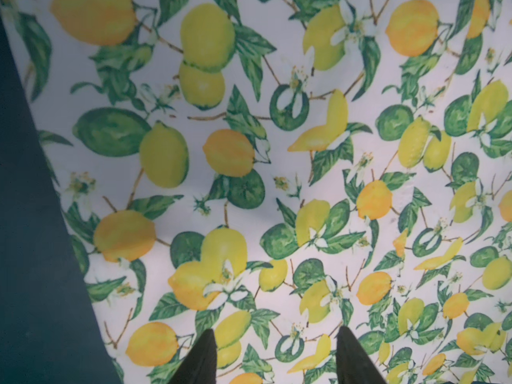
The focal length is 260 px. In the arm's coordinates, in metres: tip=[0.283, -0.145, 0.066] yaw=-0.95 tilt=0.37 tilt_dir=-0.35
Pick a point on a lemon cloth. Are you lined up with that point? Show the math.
Lemon cloth: pixel (344, 121)
Spot straight below the gripper: (249, 244)
Gap right in the picture ≈ 0.052 m
Gap up in the picture ≈ 0.060 m
Picture right, in the arm's axes = (cos(yaw), sin(yaw)) = (cos(-0.95), sin(-0.95)) = (0.582, -0.813)
Picture up, in the arm's axes = (-sin(yaw), cos(yaw)) = (0.813, 0.582)
Move = gap right * picture right + gap up * picture up = 0.052 * (0.582, -0.813) + 0.060 * (0.813, 0.582) = (0.079, -0.007) m
Goal = tip + move = (0.283, -0.145) + (0.079, -0.007) = (0.362, -0.152) m
Length of the move = sqrt(0.079^2 + (-0.007)^2) = 0.079 m
Lined up (within 0.02 m)? 0.079 >= 0.02, so no
